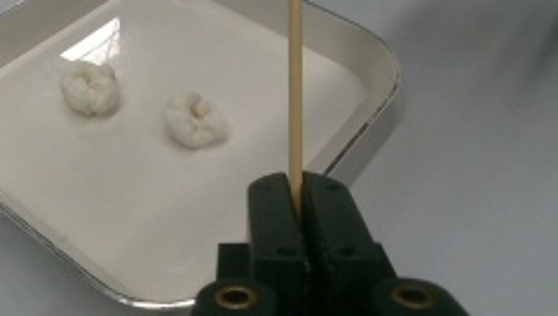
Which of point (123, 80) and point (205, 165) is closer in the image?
point (205, 165)

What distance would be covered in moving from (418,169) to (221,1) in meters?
0.124

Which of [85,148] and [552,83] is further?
[552,83]

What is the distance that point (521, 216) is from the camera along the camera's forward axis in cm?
19.1

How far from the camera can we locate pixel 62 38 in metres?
0.224

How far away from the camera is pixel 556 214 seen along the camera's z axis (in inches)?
7.61

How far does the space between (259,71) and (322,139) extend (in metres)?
0.044

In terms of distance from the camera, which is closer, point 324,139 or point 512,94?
point 324,139

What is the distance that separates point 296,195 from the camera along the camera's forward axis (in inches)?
3.75

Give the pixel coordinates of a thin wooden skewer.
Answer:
[296,47]

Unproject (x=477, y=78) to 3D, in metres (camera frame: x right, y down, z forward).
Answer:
(0.088, -0.035, 0.237)

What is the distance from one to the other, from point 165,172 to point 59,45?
87mm

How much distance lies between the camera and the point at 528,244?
18.3cm

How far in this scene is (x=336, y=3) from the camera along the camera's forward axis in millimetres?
264

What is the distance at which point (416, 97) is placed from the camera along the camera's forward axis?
0.740 feet

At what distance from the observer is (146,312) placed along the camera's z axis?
152mm

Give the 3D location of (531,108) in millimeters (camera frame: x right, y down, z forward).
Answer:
(107, -21, 228)

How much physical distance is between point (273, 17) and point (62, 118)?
10.5 centimetres
